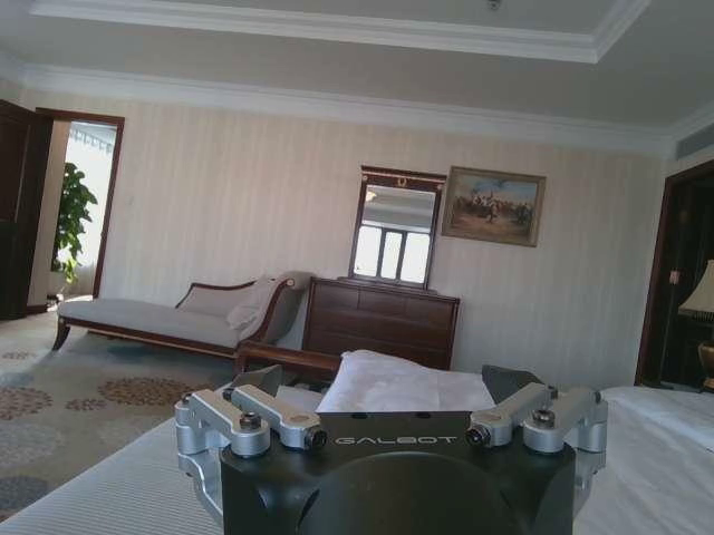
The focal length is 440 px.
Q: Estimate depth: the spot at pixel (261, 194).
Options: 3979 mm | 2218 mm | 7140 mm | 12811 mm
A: 3979 mm
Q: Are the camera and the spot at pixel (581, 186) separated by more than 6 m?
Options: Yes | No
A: No
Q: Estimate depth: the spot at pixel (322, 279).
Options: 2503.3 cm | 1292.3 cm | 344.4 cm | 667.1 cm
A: 344.4 cm
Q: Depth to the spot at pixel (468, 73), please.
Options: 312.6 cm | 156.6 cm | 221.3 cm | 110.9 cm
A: 312.6 cm
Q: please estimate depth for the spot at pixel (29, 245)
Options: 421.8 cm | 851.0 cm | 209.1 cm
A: 421.8 cm
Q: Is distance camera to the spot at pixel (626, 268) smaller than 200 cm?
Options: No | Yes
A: No
